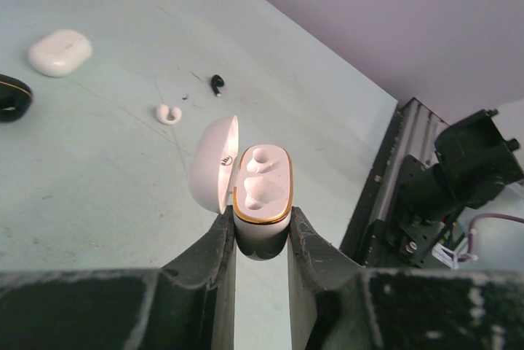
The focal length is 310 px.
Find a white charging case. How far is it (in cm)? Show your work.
Location: (60, 52)
Endpoints: (36, 69), (84, 37)
Apparent span = √((84 - 36)² + (69 - 37)²) = 58 px
Real span ≈ 6.0 cm
Distance = focal length · real span / apparent span = 310 · 6.0 / 58 = 32.1 cm
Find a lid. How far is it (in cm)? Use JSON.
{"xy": [212, 164], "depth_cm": 11.1}
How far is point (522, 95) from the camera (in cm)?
57.6
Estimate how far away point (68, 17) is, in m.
0.372
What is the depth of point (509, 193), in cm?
60.9
